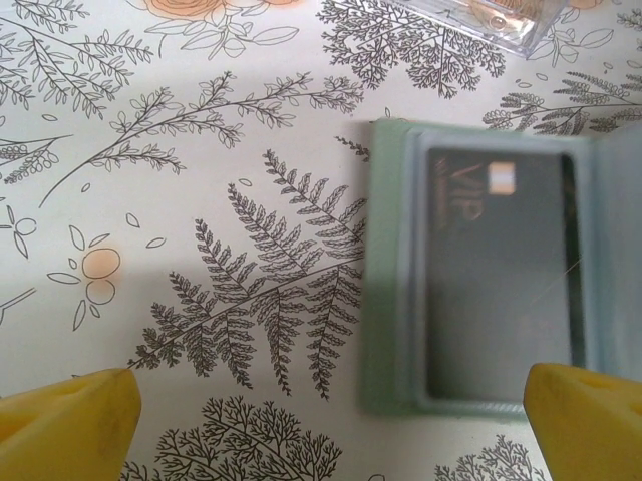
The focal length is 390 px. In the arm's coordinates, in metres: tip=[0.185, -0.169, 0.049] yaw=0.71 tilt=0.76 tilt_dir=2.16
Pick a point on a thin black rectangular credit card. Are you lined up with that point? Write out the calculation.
Thin black rectangular credit card: at (505, 290)
Spot straight below the gripper: (317, 378)
Error right in the image ≈ 0.065 m
Error up in the image ≈ 0.028 m
Image right, in the arm's axes = (cos(yaw), sin(yaw)) = (cos(0.71), sin(0.71)) = (0.758, 0.652)
Image up, in the arm's axes = (-sin(yaw), cos(yaw)) = (-0.652, 0.758)
Move = error right · image right + error up · image up = 0.065 · (0.758, 0.652) + 0.028 · (-0.652, 0.758) = (0.031, 0.064) m
Goal = tip + move = (0.185, -0.169) + (0.031, 0.064) = (0.216, -0.105) m
Distance to move = √(0.031² + 0.064²) = 0.071 m
Lined up (within 0.02 m)? 0.071 ≥ 0.02, so no
